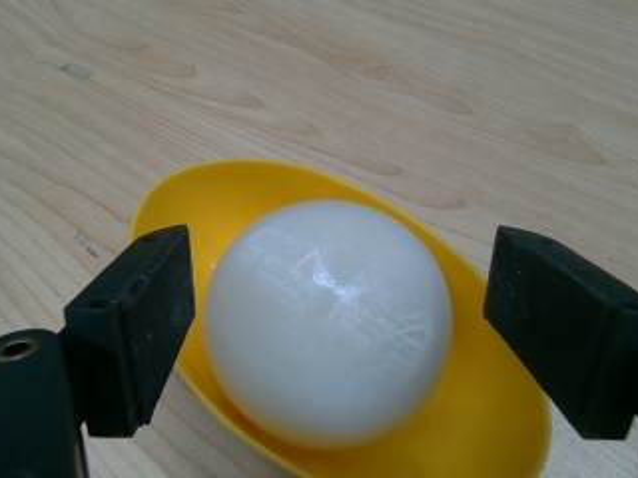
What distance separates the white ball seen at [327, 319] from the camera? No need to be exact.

10 cm

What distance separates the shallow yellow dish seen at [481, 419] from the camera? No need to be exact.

11 cm

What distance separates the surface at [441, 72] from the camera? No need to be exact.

25 cm

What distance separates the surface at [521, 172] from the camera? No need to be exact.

21 cm

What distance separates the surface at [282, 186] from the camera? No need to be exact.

14 cm

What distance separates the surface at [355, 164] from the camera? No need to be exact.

21 cm

